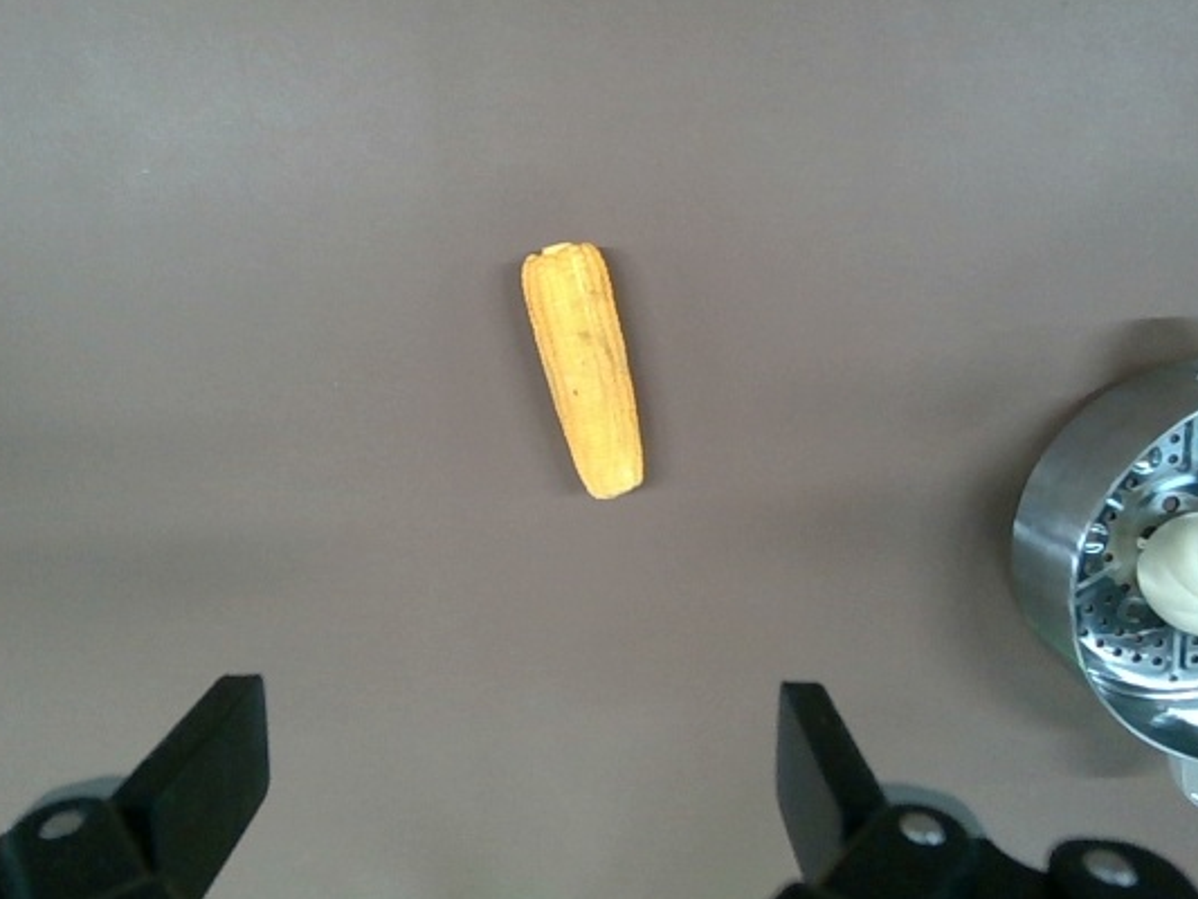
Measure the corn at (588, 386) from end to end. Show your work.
Real span ≈ 15.9 cm
Endpoints: (557, 243), (614, 498)
Span in the image = √((614 − 557)² + (498 − 243)²) = 261 px
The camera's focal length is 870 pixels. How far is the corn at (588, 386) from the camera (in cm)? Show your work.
Distance = focal length × real span / span in the image = 870 × 15.9 / 261 = 53.0 cm
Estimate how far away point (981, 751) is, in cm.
60.5
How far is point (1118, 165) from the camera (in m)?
0.522
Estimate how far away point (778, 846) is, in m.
0.624
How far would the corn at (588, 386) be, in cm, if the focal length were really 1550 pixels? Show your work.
Distance = focal length × real span / span in the image = 1550 × 15.9 / 261 = 94.4 cm
